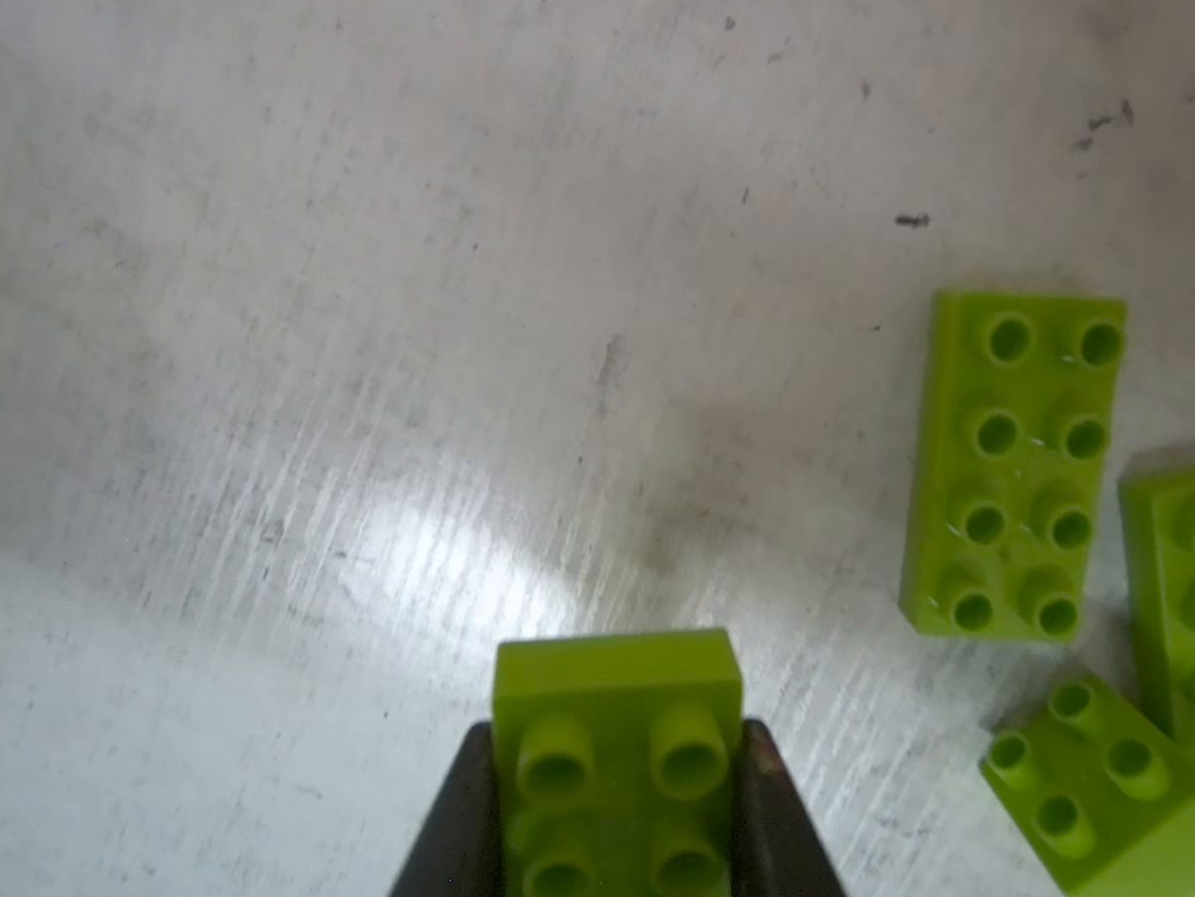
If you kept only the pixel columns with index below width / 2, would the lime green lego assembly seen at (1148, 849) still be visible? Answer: no
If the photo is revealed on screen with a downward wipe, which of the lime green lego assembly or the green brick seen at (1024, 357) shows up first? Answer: the green brick
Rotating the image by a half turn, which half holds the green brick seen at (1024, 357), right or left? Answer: left
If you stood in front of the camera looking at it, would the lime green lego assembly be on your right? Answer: no
